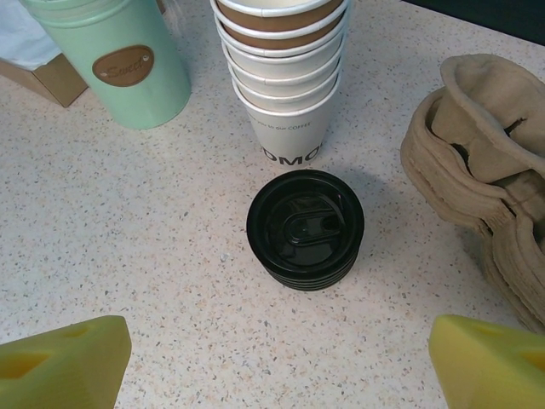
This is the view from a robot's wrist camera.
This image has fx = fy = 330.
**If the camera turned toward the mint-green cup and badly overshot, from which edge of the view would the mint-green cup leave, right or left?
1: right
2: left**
1

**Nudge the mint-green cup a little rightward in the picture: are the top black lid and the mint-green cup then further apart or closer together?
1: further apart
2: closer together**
2

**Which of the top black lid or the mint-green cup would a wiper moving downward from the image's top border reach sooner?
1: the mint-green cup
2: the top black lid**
1

